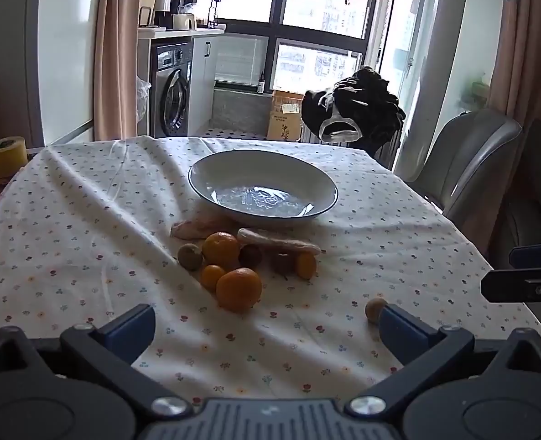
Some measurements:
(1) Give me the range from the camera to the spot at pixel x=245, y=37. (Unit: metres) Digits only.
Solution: 2.697
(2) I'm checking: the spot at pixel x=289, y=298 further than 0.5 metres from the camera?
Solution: Nope.
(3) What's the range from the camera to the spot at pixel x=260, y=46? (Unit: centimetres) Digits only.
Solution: 273.0
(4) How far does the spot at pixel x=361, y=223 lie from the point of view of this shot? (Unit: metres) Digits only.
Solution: 0.477
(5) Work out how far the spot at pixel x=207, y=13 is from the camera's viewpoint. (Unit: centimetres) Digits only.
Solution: 246.3
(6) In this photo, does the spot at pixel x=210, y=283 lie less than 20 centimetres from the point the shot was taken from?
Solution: Nope.
